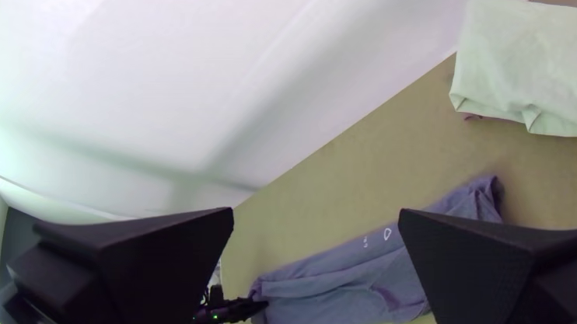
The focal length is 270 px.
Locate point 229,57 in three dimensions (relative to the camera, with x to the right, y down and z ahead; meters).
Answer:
(-0.118, -0.199, 0.477)

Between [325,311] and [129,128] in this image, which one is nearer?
[325,311]

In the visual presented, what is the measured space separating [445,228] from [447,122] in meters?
0.37

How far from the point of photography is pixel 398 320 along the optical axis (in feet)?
1.12

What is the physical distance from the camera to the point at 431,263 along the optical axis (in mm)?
76

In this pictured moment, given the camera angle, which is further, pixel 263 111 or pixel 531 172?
pixel 263 111

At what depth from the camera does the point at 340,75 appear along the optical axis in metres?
0.53

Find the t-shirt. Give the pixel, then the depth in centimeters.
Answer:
[341,280], 44.1 centimeters

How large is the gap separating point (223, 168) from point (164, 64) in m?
0.41

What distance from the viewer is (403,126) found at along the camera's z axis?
17.17 inches

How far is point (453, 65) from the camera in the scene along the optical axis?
1.206 feet

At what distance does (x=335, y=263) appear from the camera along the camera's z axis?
45.1 centimetres

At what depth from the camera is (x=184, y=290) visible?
72 millimetres

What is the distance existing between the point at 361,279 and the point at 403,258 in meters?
0.09

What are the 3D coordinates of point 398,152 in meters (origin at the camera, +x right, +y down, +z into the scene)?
(0.189, -0.015, 0.433)

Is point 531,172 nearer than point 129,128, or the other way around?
point 531,172

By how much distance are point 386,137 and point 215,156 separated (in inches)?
19.38

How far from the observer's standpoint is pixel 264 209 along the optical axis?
2.461 feet
